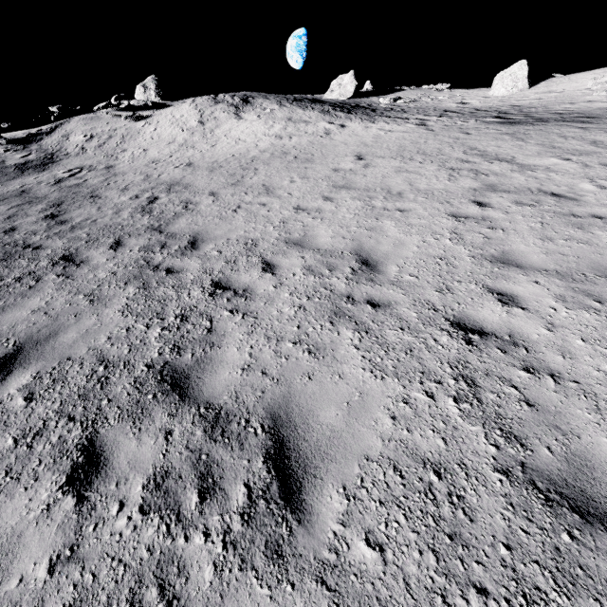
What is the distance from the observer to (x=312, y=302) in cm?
503

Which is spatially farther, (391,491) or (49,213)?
(49,213)

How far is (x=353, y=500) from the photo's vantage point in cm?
263

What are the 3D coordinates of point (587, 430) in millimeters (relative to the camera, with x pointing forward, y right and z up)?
(3012, 2819, -1256)

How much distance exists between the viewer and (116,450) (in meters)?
3.11

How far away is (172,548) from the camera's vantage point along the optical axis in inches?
95.3

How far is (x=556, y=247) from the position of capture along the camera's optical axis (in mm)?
5820

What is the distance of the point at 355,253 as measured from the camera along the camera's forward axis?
6.32 meters

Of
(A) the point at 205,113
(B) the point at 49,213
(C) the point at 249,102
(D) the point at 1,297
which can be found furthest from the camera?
(C) the point at 249,102

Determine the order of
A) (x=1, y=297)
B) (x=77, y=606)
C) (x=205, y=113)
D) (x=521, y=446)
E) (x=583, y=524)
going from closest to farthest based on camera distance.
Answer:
(x=77, y=606), (x=583, y=524), (x=521, y=446), (x=1, y=297), (x=205, y=113)

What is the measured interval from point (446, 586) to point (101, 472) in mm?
3084

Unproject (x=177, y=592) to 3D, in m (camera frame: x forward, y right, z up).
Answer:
(2.21, -0.91, -2.10)

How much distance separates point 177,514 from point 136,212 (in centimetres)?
922

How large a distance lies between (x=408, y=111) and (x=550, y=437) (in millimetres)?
26621

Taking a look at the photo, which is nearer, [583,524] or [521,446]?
[583,524]

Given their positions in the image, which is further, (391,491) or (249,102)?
(249,102)

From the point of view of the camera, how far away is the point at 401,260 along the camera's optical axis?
234 inches

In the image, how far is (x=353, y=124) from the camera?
19.2 m

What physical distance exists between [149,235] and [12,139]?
20677mm

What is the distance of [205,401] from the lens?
3551 mm

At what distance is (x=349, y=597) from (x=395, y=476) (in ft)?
3.12

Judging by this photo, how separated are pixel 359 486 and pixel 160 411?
7.56ft

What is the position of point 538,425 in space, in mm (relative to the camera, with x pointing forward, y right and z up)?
(3080, 2382, -1237)
